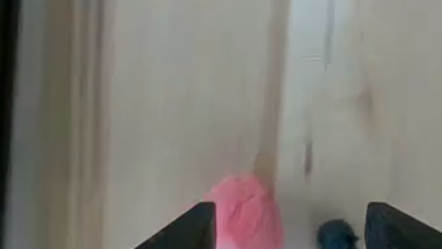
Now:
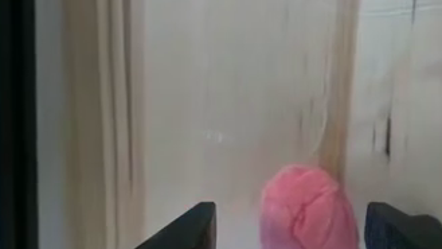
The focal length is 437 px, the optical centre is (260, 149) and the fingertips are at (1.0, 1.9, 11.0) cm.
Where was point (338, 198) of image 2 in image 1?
[266, 201]
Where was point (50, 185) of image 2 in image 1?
[23, 188]
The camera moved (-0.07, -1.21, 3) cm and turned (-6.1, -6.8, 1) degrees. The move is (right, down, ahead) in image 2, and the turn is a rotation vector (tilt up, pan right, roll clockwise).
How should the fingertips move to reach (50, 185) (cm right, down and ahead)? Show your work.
Match in image 1: (23, 188)
Lens distortion: small
Without the rotation = (23, 188) rotated by (6.1, 6.8, -1) degrees = (87, 144)
Disparity in y = 144 - 185 = -41 px
Pixels from centre = 144 - 149 = -5 px
Depth = (focal length * move down - pixels from centre * move ahead) / disparity = (437 * (-1.21) - (-5) * 3) / (-41) = (-528.77 - (-15)) / (-41) = -513.77 / (-41) = 12.5 cm
Right of the camera = (x - centre x) * depth / focal length = (50 - 260) * 12.5 / 437 = -6.0 cm
Down from the camera = (y - centre y) * depth / focal length = (185 - 149) * 12.5 / 437 = 1.0 cm
From the fingertips = (right, down, depth) - fingertips = (-6.0, 1.0, 12.5) - (1.0, 1.9, 11.0) = (-7.0, -0.9, 1.5) cm
If I closed now, would that point be between the fingertips? no
